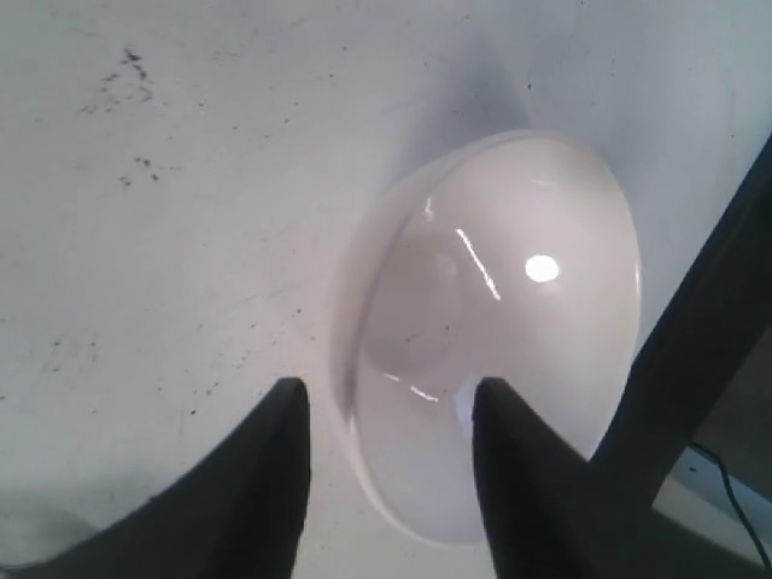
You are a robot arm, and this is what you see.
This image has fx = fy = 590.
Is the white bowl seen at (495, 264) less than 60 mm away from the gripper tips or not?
No.
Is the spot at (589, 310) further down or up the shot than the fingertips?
Up.
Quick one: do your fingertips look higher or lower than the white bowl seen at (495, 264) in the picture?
Lower.
